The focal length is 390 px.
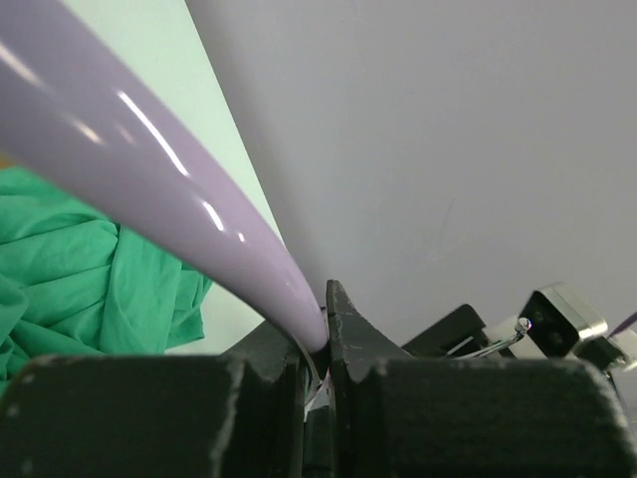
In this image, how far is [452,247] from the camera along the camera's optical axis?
672mm

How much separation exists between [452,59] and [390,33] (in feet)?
0.334

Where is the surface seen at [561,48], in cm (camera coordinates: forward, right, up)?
(51.7, 32.2, 26.0)

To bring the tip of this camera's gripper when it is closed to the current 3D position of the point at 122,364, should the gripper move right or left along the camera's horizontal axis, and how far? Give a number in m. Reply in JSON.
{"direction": "left", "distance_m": 0.016}

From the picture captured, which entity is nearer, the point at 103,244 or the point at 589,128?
the point at 103,244

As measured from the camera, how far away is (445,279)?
70.0 centimetres

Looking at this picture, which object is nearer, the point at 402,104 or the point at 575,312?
the point at 575,312

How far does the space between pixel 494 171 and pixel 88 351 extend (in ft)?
1.886

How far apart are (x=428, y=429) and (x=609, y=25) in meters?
0.652

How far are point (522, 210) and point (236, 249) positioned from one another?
643mm

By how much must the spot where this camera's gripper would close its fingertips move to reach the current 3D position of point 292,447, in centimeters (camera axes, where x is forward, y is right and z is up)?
(-8.6, -0.3, -1.6)

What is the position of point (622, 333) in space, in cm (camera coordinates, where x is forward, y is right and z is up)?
(24.9, 19.5, -5.9)

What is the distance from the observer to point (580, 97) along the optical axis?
527 mm

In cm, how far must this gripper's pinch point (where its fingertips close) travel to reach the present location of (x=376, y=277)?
60.9

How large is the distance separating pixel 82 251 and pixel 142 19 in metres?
0.390

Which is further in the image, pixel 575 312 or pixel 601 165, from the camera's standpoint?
pixel 601 165

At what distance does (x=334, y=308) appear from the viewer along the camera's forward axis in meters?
0.110

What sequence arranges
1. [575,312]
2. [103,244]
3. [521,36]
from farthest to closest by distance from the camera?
[521,36] > [103,244] > [575,312]

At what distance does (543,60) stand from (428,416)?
0.635 m

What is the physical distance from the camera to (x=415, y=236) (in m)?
0.688

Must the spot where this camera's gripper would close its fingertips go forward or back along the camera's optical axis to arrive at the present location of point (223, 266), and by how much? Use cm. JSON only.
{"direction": "back", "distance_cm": 9.3}

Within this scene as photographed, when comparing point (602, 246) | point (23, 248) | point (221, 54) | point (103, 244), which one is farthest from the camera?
point (221, 54)

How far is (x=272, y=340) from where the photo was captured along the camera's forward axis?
8.9 cm

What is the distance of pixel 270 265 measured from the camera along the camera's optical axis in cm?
6.3

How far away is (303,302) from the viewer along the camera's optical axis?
0.073 m

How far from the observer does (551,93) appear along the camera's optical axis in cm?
53.8

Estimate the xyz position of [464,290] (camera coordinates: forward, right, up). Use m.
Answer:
(0.693, 0.255, -0.086)
